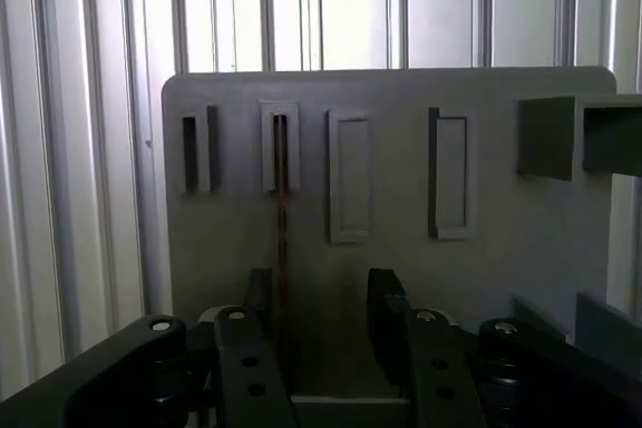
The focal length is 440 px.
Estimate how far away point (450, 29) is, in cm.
20.0
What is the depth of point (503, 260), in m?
0.20
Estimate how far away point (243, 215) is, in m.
0.20
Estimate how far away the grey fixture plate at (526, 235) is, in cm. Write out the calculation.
True size ≈ 20.4 cm
Opposite edges: (170, 236), (608, 228)
Size in pixels = sqrt((608 - 170)^2 + (236 - 228)^2) = 438 px
Depth = focal length * true size / size in pixels = 440 * 20.4 / 438 = 20.5 cm
